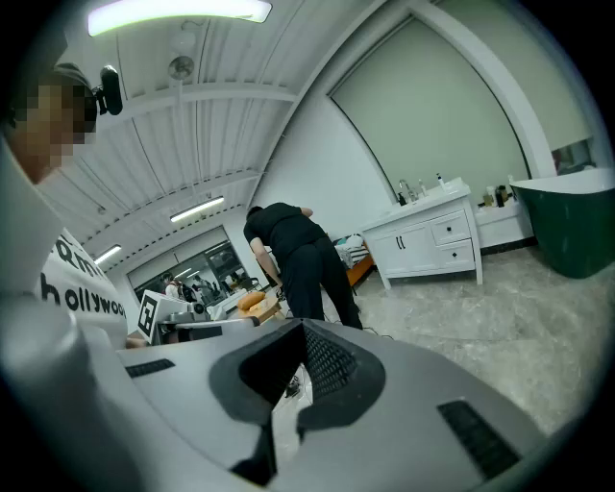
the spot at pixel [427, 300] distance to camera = 3.3ft
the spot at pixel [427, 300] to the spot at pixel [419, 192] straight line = 3.8ft
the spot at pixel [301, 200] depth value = 8.6ft
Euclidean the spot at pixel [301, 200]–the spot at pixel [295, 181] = 1.2ft
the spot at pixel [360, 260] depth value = 5.9ft
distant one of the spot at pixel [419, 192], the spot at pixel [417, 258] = The spot at pixel [419, 192]
